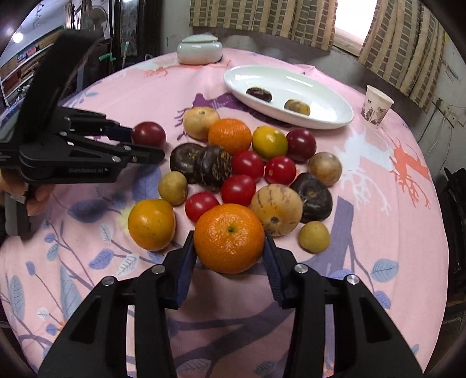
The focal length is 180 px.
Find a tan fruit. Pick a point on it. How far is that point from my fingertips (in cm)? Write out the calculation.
Where the fingertips would meet: pixel (232, 239), depth ≈ 12.9 cm
Tan fruit: pixel (275, 203), depth ≈ 12.4 cm
Ahead = object depth - fingertip depth = 12.4 - 12.9 = -0.5 cm
Right of the fingertips ≈ 3.1 cm
Down from the fingertips ≈ -2.6 cm
Total distance = √(ahead² + right² + down²) = √((-0.5)² + 3.1² + (-2.6)²) = 4.1 cm
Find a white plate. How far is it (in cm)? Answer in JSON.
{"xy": [331, 112], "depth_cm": 28.7}
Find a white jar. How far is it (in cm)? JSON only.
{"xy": [199, 49], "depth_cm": 37.7}
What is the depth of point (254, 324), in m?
0.102
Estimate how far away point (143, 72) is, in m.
0.371
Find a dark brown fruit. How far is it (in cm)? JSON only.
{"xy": [183, 155], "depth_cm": 16.8}
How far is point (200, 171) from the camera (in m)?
0.145
